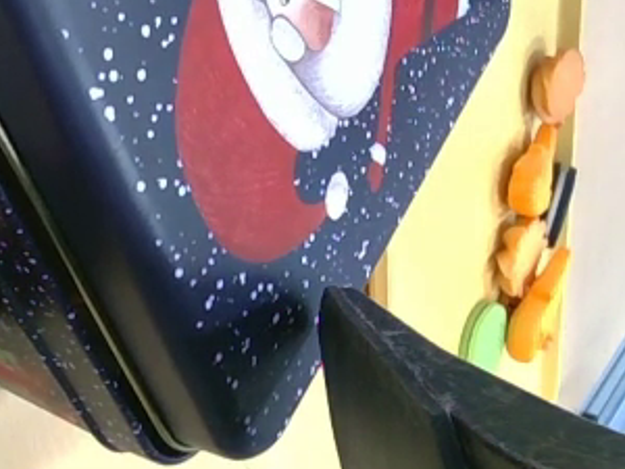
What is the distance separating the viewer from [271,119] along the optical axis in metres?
0.133

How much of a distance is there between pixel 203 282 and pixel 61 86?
39 millimetres

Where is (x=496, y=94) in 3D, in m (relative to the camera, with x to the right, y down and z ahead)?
(0.087, -0.067, 0.408)

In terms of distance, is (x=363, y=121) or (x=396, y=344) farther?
(x=363, y=121)

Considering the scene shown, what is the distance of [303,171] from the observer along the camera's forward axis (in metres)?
0.143

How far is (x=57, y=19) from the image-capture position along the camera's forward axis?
9.1cm

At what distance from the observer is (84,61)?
0.314 feet

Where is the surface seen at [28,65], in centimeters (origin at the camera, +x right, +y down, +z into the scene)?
(-3.4, -2.0, 9.2)

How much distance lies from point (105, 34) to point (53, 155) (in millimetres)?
17

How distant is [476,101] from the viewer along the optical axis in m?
0.387

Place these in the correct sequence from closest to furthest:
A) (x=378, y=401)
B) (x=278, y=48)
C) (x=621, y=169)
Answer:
(x=378, y=401)
(x=278, y=48)
(x=621, y=169)

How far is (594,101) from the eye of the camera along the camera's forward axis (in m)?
0.561

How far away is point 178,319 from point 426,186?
251 mm

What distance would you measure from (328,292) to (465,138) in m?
0.256

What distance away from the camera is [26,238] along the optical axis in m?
0.112

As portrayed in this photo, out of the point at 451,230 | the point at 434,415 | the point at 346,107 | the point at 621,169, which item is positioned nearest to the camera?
the point at 434,415

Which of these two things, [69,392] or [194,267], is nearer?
[194,267]

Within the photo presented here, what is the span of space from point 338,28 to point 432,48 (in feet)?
0.147

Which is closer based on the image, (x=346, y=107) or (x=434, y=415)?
(x=434, y=415)

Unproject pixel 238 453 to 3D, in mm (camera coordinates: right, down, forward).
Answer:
(-13, 36, 137)

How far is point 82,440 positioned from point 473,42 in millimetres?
143

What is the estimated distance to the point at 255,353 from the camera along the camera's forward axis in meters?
0.135

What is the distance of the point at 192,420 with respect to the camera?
5.17 inches
